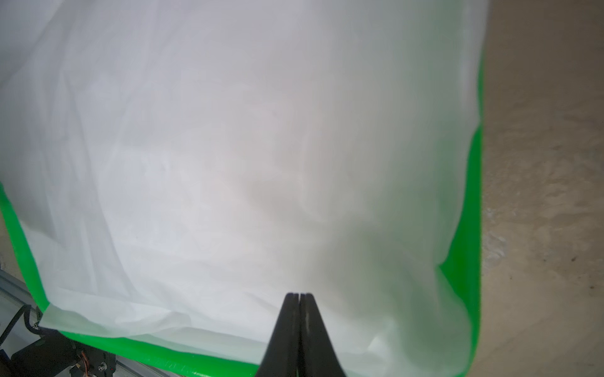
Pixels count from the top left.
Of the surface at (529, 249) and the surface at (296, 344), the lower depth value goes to the surface at (296, 344).
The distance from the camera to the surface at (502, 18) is 14 cm.
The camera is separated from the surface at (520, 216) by 16 cm.
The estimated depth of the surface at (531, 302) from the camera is 16 cm.
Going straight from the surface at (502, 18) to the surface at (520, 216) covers 13 cm.
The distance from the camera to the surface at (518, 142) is 15 cm.
